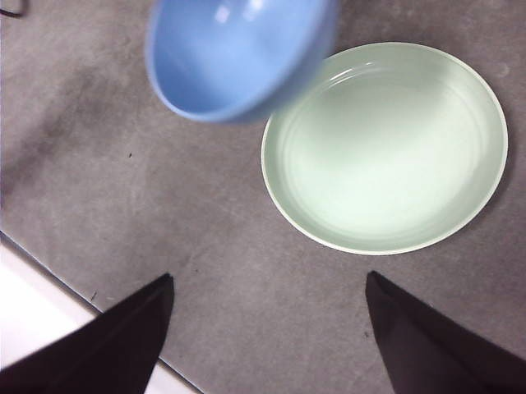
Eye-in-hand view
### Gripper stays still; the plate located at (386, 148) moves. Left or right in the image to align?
left

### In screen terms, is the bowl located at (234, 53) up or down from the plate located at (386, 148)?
up

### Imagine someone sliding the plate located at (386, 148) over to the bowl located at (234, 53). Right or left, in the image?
left

